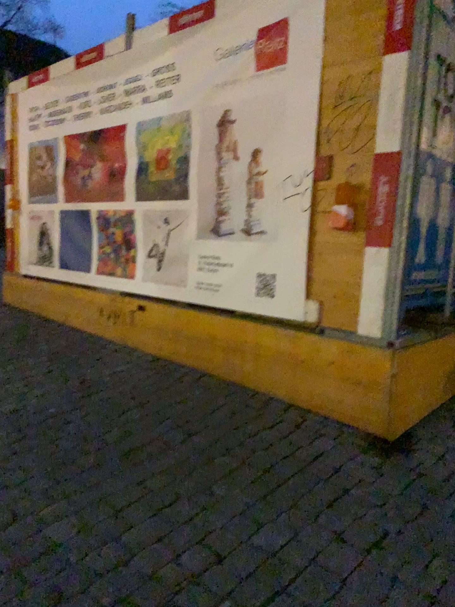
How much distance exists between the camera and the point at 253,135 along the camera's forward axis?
10.9 ft

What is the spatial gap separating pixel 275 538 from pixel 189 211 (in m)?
2.46

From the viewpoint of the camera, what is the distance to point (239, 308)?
3.52 meters

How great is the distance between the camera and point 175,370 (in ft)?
12.3

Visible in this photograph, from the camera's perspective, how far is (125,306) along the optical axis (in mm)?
4375

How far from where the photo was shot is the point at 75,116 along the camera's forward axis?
486cm

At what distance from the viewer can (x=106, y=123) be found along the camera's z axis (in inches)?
176

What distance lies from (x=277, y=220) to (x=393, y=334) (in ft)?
3.39

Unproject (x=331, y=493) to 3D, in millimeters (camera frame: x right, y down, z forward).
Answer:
(471, 878, 2252)

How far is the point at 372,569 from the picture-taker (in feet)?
5.88

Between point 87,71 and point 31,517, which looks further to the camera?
point 87,71

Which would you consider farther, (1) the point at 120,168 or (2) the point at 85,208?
(2) the point at 85,208

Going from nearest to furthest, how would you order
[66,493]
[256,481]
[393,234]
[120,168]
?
[66,493]
[256,481]
[393,234]
[120,168]

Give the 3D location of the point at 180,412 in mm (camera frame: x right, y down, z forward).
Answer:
(-280, 697, 3033)

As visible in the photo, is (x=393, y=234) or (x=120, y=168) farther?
(x=120, y=168)

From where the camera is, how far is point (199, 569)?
1769mm

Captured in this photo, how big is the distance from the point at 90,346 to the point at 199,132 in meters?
2.04

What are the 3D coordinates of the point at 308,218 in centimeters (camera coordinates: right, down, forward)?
(50, -48, 308)

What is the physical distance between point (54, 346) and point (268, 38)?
117 inches

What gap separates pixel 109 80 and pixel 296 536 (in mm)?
3980

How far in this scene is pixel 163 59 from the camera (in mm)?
3896

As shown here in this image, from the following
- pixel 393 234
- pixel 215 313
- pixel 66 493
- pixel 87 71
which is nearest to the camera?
pixel 66 493

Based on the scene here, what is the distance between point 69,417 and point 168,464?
80 cm
